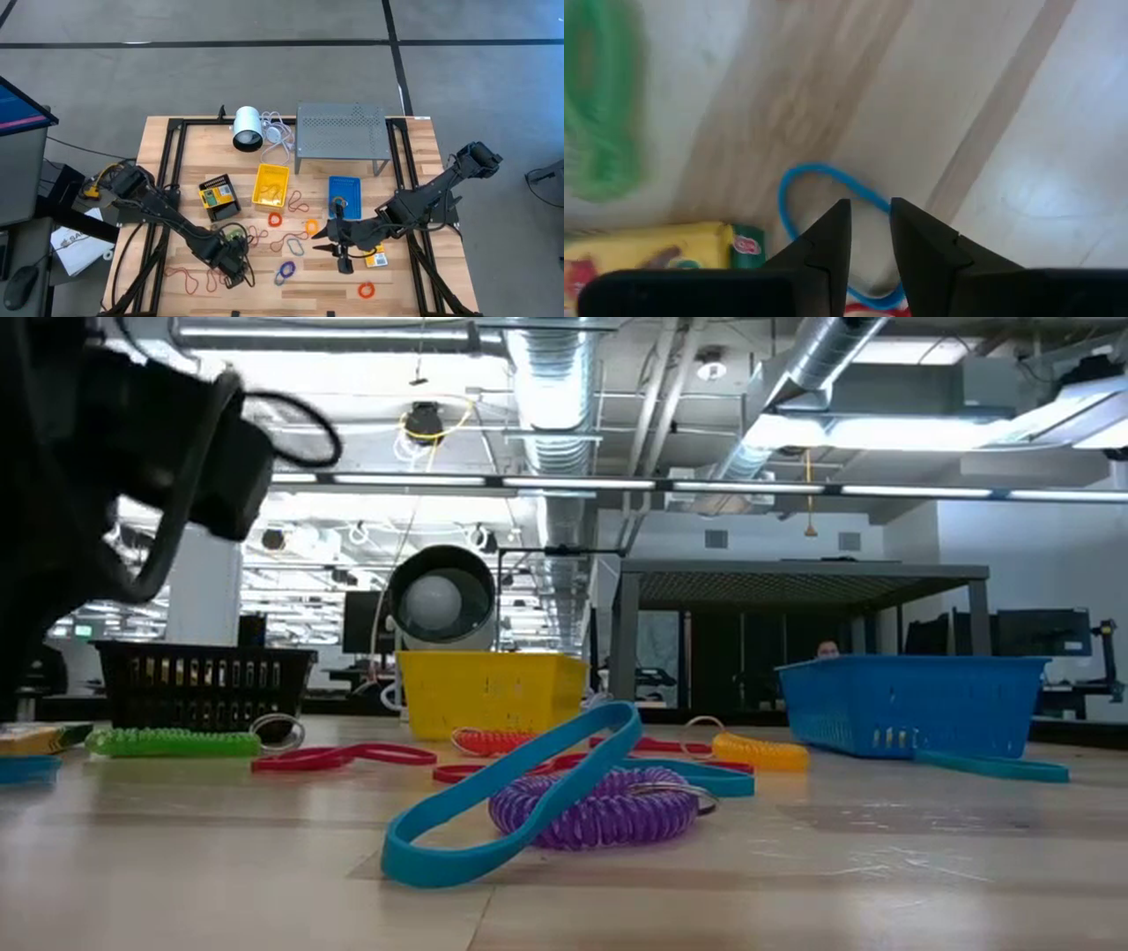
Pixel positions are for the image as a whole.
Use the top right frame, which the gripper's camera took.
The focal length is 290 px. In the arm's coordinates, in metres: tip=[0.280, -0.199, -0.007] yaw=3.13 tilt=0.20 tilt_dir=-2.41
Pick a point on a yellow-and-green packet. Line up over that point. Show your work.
Yellow-and-green packet: pixel (661, 251)
Spot straight below the gripper: (870, 205)
Gap right in the picture ≈ -0.076 m
Gap up in the picture ≈ -0.010 m
Picture right, in the arm's axes = (cos(yaw), sin(yaw)) = (cos(3.13), sin(3.13)) = (-1.000, 0.012)
Picture up, in the arm's axes = (-sin(yaw), cos(yaw)) = (-0.012, -1.000)
Move = gap right × picture right + gap up × picture up = -0.076 × (-1.000, 0.012) + (-0.010) × (-0.012, -1.000) = (0.076, 0.009) m
New position = tip + move = (0.280, -0.199) + (0.076, 0.009) = (0.356, -0.190) m
Length of the move = √(0.076² + 0.009²) = 0.077 m
Lined up already (within 0.02 m)? 0.077 ≥ 0.02, so no
